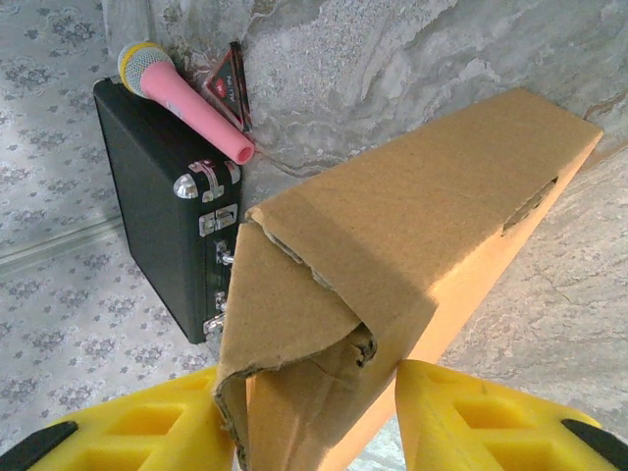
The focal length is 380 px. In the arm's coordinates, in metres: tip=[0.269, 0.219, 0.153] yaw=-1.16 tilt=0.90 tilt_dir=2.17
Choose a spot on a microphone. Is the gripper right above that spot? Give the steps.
Microphone: pixel (149, 74)
Going straight down, the gripper lands at: (319, 381)
Error right in the image ≈ -0.343 m
Error up in the image ≈ 0.013 m
Image right, in the arm's axes = (cos(yaw), sin(yaw)) = (cos(-1.16), sin(-1.16)) = (0.399, -0.917)
Image up, in the arm's axes = (-sin(yaw), cos(yaw)) = (0.917, 0.399)
Move = error right × image right + error up × image up = -0.343 × (0.399, -0.917) + 0.013 × (0.917, 0.399) = (-0.125, 0.320) m
New position = tip + move = (0.269, 0.219) + (-0.125, 0.320) = (0.144, 0.539) m
Distance to move = √((-0.125)² + 0.320²) = 0.344 m
Lined up (within 0.02 m)? 0.344 ≥ 0.02, so no
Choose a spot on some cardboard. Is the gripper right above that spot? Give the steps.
Cardboard: pixel (365, 265)
Going straight down, the gripper lands at: (319, 381)
Error right in the image ≈ 0.003 m
Error up in the image ≈ 0.032 m
Image right, in the arm's axes = (cos(yaw), sin(yaw)) = (cos(-1.16), sin(-1.16)) = (0.399, -0.917)
Image up, in the arm's axes = (-sin(yaw), cos(yaw)) = (0.917, 0.399)
Move = error right × image right + error up × image up = 0.003 × (0.399, -0.917) + 0.032 × (0.917, 0.399) = (0.031, 0.010) m
New position = tip + move = (0.269, 0.219) + (0.031, 0.010) = (0.300, 0.229) m
Distance to move = √(0.031² + 0.010²) = 0.033 m
Lined up (within 0.02 m)? 0.033 ≥ 0.02, so no
